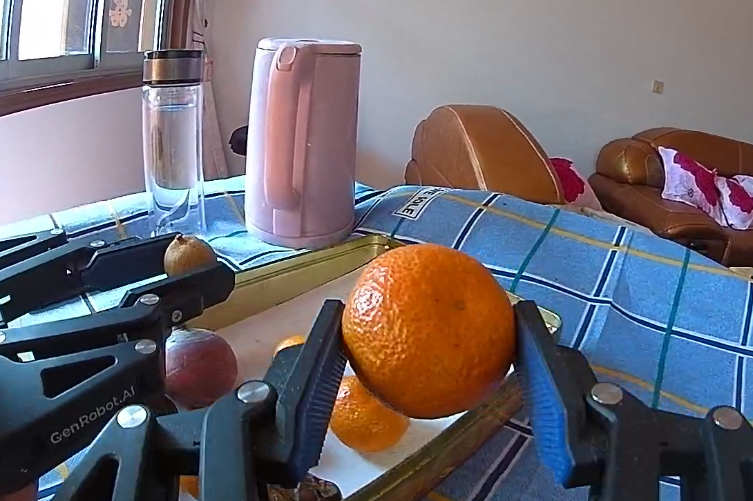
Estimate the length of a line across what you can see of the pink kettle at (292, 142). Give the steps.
Actual span ≈ 12.6 cm
Edge pixels: (247, 141), (357, 145)
Span in the image = sqrt((357 - 247)^2 + (145 - 141)^2) = 110 px
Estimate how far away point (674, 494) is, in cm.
17.4
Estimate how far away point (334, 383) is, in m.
0.097
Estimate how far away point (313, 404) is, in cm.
7.9
